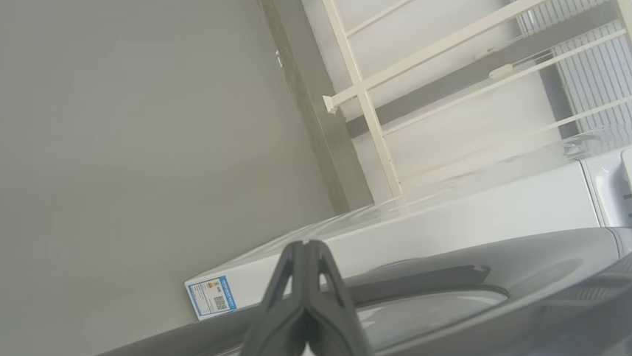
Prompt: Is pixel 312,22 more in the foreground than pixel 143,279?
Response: nope

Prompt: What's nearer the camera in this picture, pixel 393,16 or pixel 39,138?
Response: pixel 39,138

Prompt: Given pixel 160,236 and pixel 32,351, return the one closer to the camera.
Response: pixel 32,351

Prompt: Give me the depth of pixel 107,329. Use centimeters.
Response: 57

